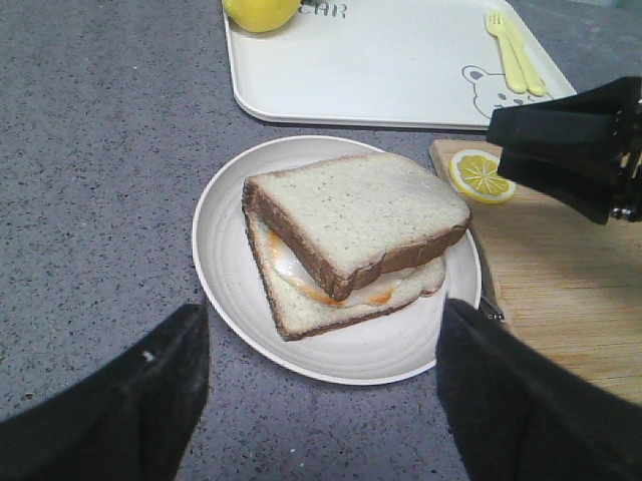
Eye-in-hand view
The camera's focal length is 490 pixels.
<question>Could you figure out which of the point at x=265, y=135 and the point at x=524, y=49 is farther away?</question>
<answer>The point at x=524, y=49</answer>
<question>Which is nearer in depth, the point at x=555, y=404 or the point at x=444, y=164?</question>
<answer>The point at x=555, y=404</answer>
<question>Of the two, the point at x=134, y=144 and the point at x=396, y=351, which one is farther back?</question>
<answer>The point at x=134, y=144</answer>
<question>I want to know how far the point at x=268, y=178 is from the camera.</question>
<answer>327 mm</answer>
